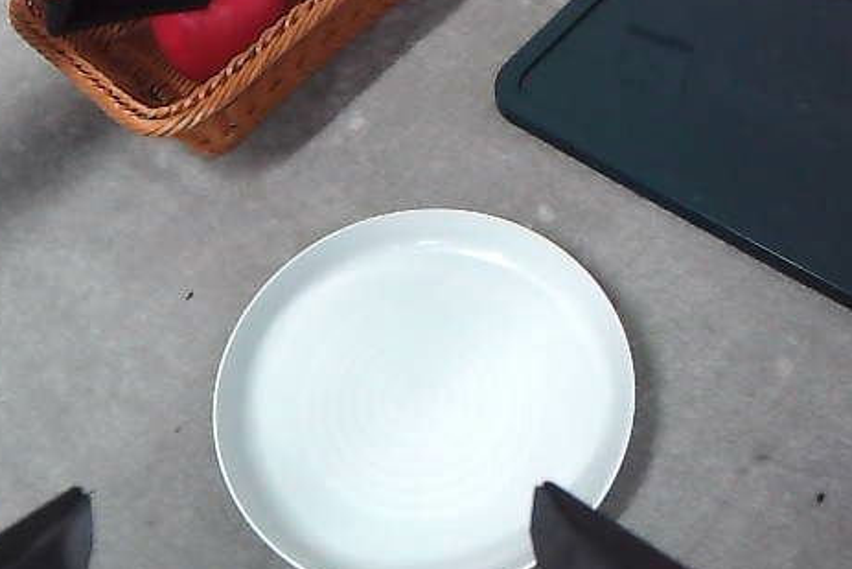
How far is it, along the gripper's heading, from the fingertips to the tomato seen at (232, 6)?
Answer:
~395 millimeters
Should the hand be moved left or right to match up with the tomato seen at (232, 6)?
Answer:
Left
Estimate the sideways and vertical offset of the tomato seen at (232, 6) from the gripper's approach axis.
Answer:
Left by 44 millimeters, then up by 63 millimeters
